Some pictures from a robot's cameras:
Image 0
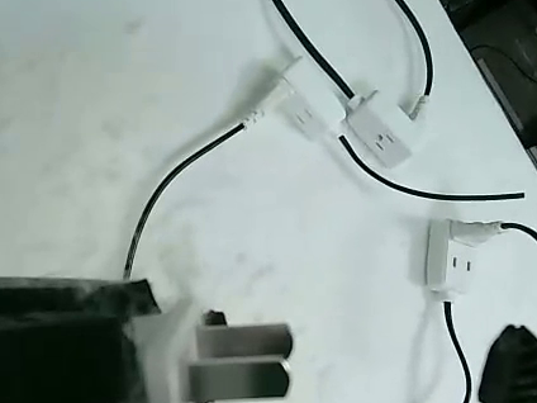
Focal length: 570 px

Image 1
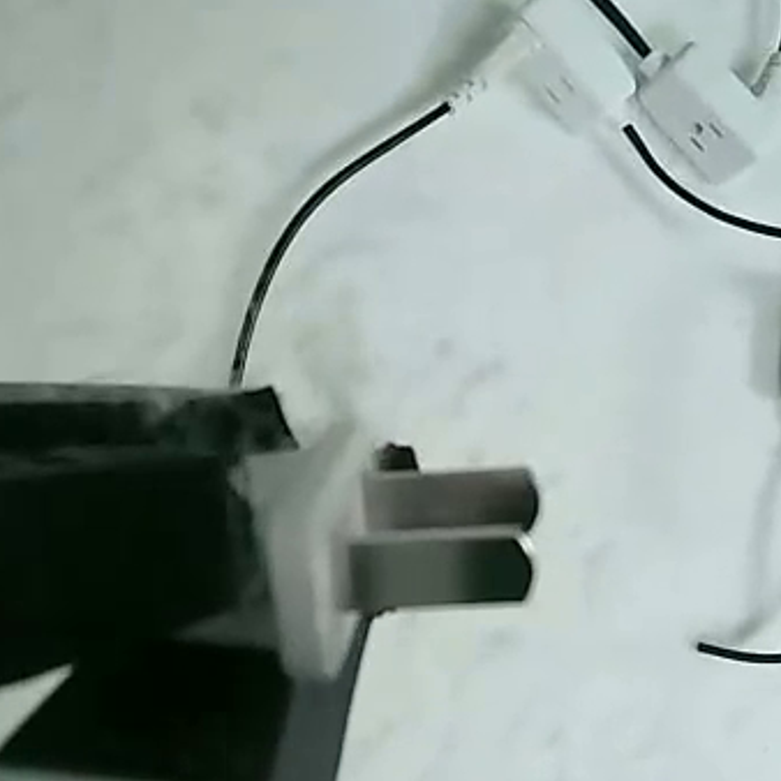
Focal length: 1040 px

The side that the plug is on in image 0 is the right.
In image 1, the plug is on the right.
